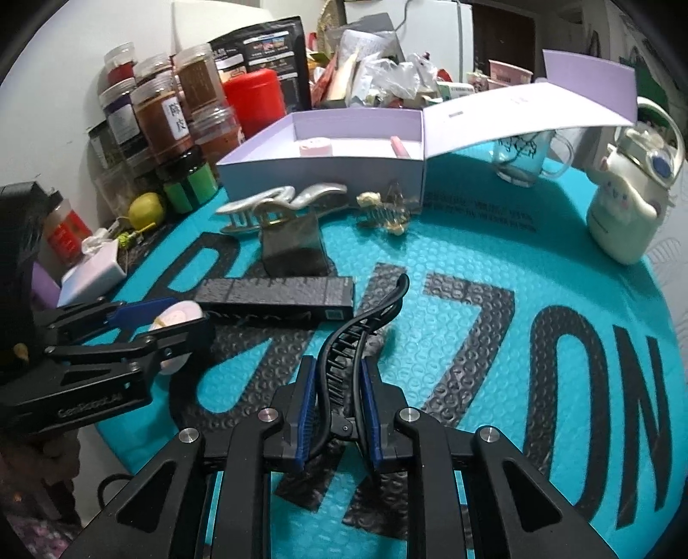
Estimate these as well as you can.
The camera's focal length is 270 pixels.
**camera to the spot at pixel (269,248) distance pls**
Somewhere near 17.9 cm.

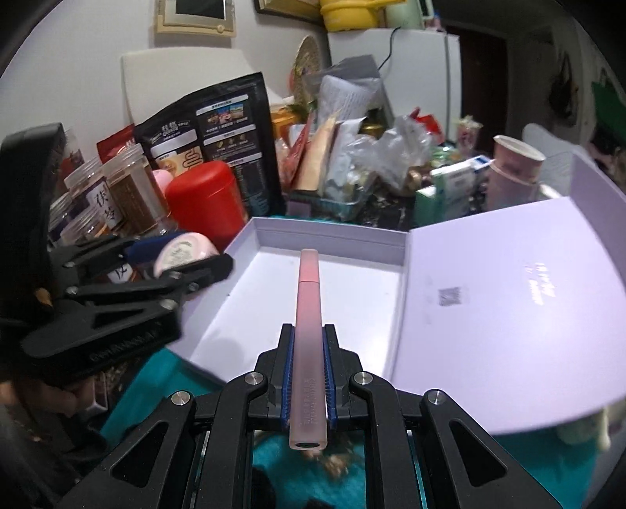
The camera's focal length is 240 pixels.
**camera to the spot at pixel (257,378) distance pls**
Somewhere near 7.4 cm.

